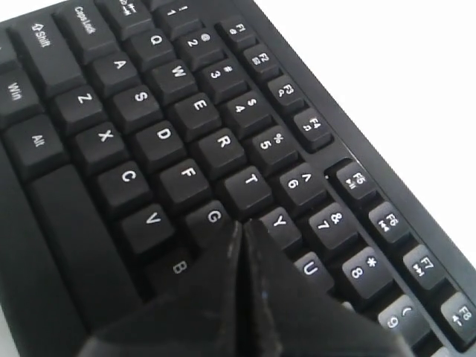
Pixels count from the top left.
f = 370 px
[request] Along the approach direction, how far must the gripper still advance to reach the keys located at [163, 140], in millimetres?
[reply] 33
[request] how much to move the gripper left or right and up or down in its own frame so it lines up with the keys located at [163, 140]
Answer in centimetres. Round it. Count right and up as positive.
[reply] (-3, 3)
